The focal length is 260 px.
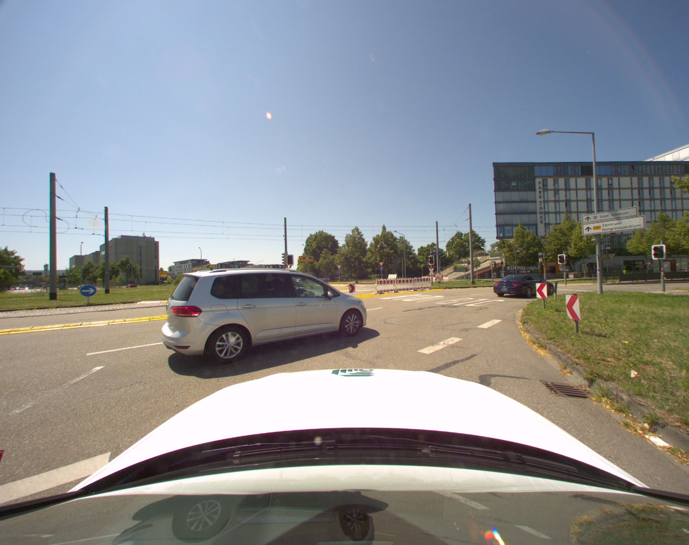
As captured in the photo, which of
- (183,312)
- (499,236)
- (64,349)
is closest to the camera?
(183,312)

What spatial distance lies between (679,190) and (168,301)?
28282mm

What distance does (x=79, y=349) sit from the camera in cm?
547

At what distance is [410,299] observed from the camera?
47.7 feet

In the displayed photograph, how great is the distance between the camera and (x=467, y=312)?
945cm

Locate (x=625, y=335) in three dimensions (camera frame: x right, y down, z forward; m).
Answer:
(5.52, 1.28, 5.15)

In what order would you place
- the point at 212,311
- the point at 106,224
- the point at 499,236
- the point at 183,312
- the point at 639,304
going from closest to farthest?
1. the point at 183,312
2. the point at 212,311
3. the point at 639,304
4. the point at 106,224
5. the point at 499,236

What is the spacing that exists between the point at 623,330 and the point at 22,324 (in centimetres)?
1711

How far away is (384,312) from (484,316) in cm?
340

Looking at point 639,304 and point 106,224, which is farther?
point 106,224

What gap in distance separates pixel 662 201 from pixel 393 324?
331ft

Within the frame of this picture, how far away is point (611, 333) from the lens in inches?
209

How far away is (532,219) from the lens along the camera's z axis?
213ft

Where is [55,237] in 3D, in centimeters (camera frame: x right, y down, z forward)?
(-2044, -228, 1793)

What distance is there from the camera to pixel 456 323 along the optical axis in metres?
7.41

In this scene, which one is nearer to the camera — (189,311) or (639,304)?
(189,311)

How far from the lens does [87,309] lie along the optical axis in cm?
1174

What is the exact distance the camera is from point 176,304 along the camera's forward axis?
4.04 metres

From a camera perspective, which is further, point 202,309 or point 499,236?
point 499,236

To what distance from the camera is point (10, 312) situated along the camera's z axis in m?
11.2

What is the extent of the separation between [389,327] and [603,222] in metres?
16.2

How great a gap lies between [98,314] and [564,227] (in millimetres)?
67015

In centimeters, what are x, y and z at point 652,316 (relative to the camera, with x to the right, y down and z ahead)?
(856, 127, 727)
